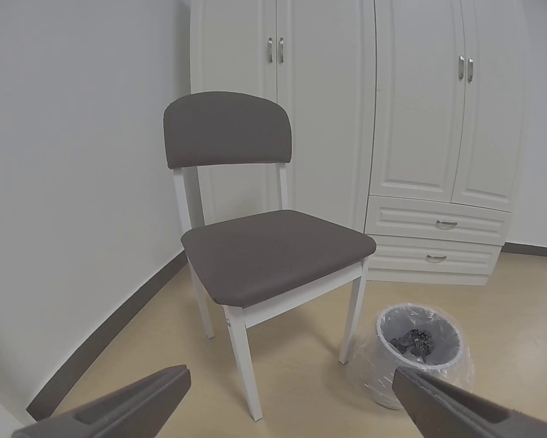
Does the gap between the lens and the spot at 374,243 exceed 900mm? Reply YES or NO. NO
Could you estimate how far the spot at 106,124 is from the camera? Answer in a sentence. It's 759mm away.
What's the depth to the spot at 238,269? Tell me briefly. 381mm, roughly.
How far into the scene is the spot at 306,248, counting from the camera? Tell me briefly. Maybe 456mm.
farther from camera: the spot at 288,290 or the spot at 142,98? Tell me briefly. The spot at 142,98, I'd say.
